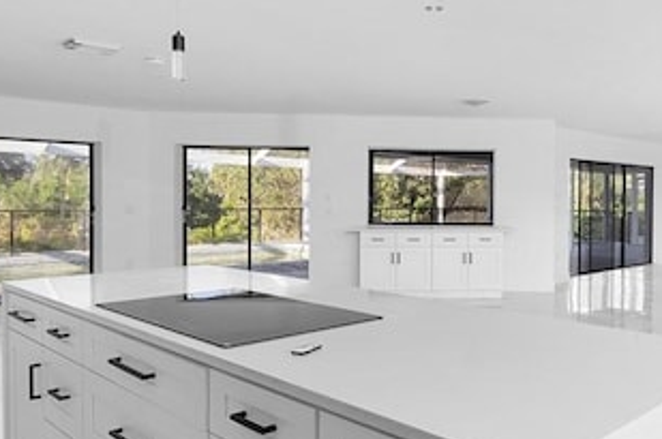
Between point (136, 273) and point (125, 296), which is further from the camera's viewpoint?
point (136, 273)

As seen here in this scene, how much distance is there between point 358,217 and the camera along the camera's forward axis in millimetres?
8443

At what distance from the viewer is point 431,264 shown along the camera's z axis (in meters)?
8.04

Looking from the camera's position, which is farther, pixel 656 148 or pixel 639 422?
pixel 656 148

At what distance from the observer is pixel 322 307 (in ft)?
7.63

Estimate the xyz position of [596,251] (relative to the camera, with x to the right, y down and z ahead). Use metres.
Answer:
(4.39, 0.53, 9.91)

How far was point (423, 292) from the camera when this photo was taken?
8084 mm

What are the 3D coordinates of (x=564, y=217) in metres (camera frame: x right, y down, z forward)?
(3.57, -0.03, 9.23)

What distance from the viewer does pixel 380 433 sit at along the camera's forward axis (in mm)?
1185

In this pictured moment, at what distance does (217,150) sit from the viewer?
8.90 meters

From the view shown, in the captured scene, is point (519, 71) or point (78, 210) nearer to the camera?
point (519, 71)

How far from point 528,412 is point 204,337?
974 mm

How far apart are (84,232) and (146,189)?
88 centimetres

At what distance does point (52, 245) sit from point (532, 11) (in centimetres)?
696

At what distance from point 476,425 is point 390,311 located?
1.13 metres

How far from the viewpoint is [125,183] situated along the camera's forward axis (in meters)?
8.65

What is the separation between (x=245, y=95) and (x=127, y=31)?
269 centimetres

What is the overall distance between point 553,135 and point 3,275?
6.97 meters

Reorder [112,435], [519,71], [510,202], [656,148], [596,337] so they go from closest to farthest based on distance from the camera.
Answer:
[596,337] → [112,435] → [519,71] → [510,202] → [656,148]

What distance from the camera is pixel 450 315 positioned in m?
2.13

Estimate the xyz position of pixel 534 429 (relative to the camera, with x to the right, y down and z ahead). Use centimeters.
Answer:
(36, 37, 107)

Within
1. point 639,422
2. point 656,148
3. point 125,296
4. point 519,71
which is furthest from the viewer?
point 656,148

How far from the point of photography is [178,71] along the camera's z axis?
2697 mm
